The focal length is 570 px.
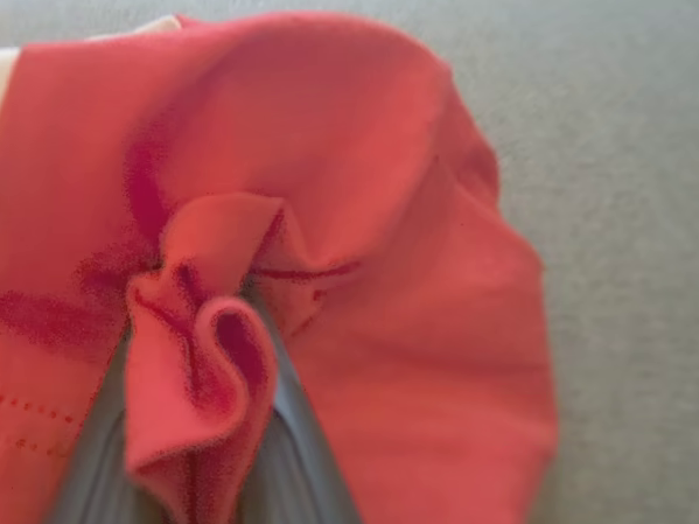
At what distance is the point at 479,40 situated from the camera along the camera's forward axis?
205mm

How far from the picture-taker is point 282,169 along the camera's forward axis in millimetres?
102

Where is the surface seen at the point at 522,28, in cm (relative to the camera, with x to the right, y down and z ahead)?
(5.9, -8.1, 21.0)

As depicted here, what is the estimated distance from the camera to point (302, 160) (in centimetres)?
10.3

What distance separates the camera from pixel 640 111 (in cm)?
18.7

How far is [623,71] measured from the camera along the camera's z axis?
0.650ft

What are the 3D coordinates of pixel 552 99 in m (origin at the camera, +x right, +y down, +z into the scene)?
(0.060, -0.049, 0.188)

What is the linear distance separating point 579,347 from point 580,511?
3.4cm

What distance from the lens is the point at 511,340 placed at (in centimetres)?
11.7

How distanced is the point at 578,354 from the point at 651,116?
85 millimetres

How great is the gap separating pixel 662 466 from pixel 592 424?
0.013 m

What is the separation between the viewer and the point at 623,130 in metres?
0.182

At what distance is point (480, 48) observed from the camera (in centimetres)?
20.2

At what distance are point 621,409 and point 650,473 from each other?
0.041 feet

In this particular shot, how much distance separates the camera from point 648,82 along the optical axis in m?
0.196

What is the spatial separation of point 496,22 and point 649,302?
0.113 meters

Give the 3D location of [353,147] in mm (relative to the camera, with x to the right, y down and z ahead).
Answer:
(1, -21, 106)
